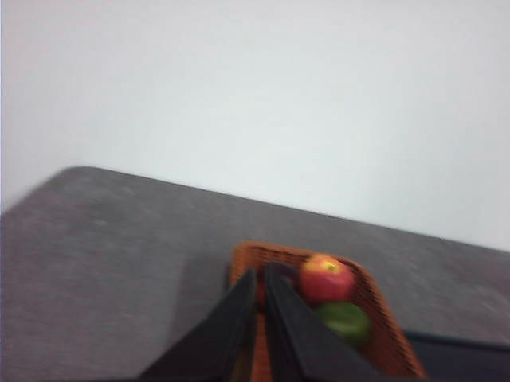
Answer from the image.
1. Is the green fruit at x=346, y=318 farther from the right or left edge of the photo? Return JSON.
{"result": "left"}
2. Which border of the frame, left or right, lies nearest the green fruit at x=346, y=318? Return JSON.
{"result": "right"}
